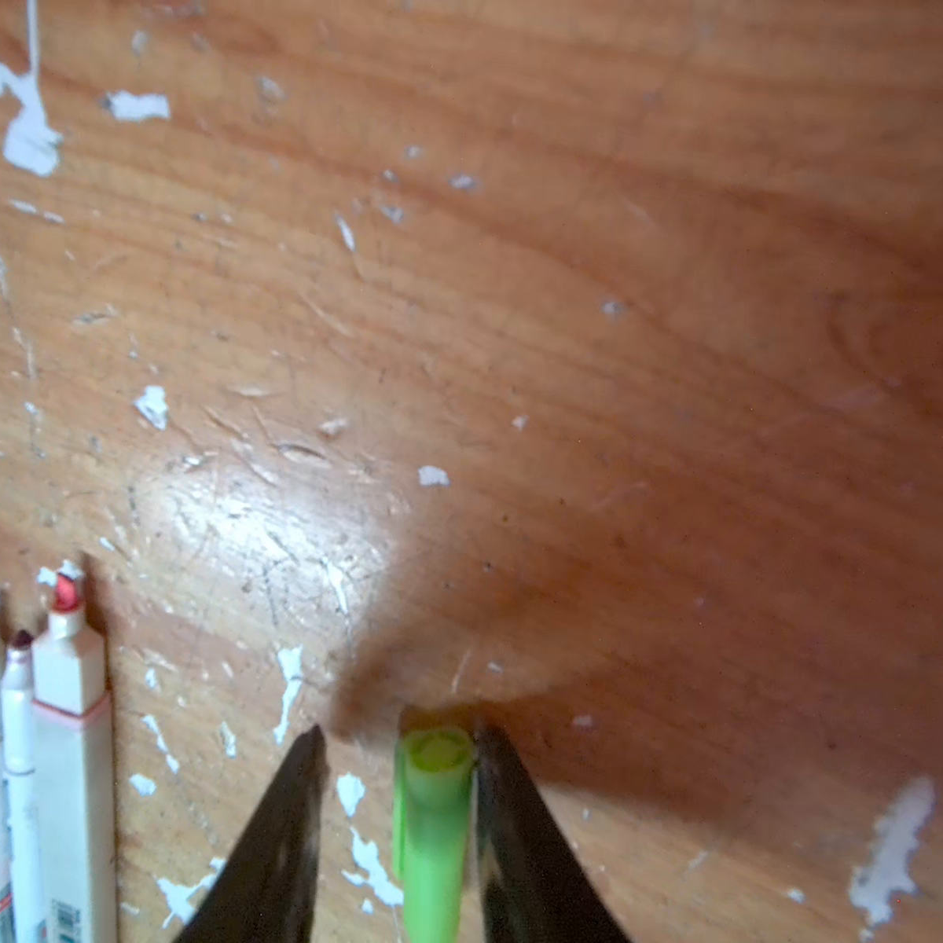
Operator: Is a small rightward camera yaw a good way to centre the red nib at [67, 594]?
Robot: No
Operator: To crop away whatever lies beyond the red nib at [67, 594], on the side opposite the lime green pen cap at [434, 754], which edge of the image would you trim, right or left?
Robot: Left
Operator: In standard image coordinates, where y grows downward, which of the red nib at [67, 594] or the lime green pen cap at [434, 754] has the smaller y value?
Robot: The red nib
